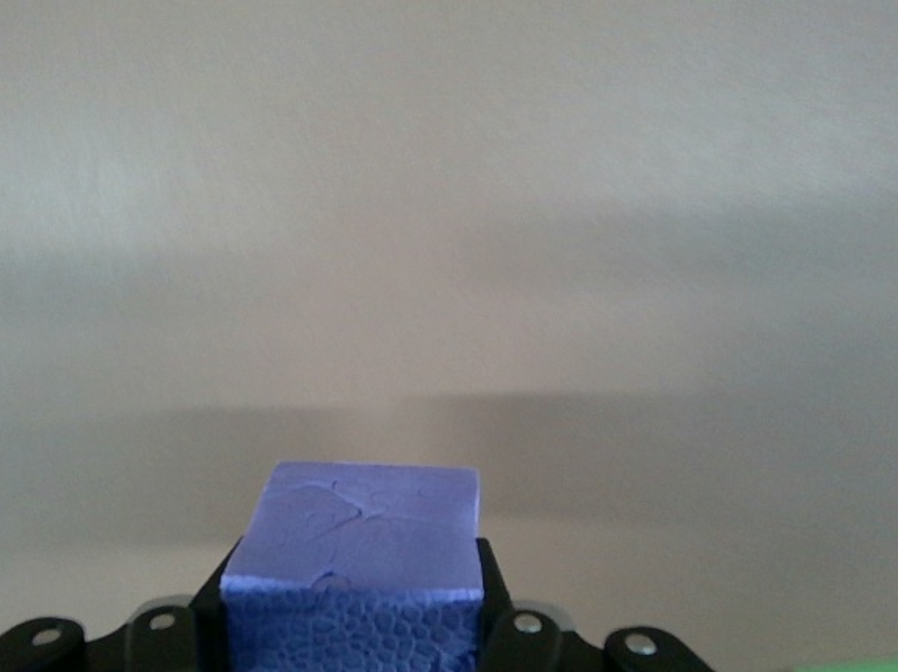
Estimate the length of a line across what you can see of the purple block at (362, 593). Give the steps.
Physical size: about 5.2 cm
Endpoints: (223, 593), (481, 593)
Size in the image = 481 - 223 = 258 px
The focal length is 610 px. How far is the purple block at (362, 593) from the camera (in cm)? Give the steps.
Depth = focal length * physical size / size in the image = 610 * 5.2 / 258 = 12.3 cm
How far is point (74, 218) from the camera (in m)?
0.26
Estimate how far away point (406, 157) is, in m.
0.25
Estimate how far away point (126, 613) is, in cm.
30.3
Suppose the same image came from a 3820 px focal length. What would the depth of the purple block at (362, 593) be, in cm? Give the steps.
Depth = focal length * physical size / size in the image = 3820 * 5.2 / 258 = 77.0 cm
